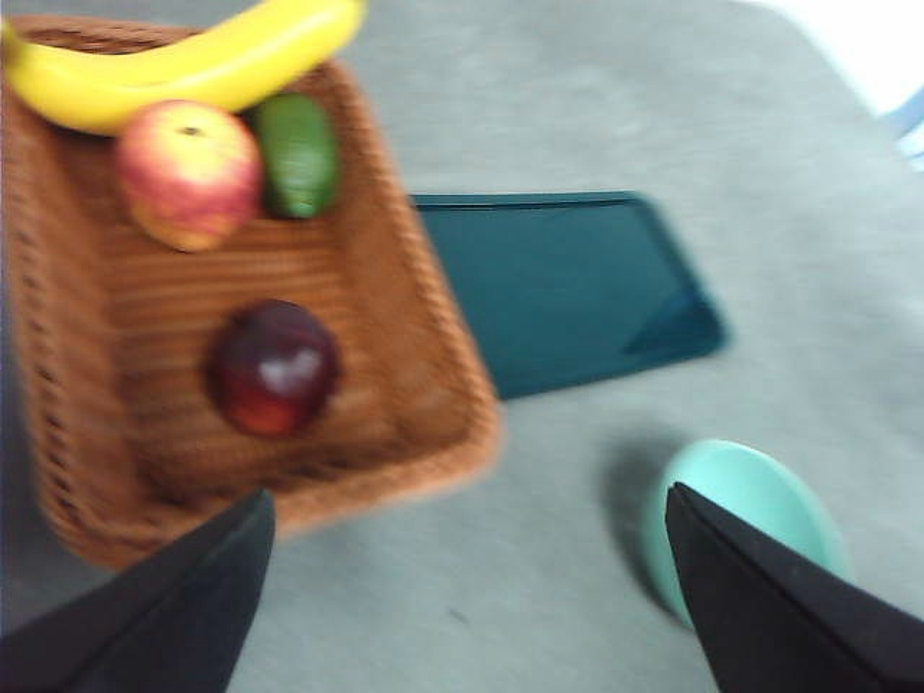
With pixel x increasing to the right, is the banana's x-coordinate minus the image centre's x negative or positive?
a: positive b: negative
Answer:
b: negative
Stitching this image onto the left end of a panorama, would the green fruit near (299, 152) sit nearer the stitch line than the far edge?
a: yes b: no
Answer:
b: no
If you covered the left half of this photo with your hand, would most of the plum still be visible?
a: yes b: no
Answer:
b: no
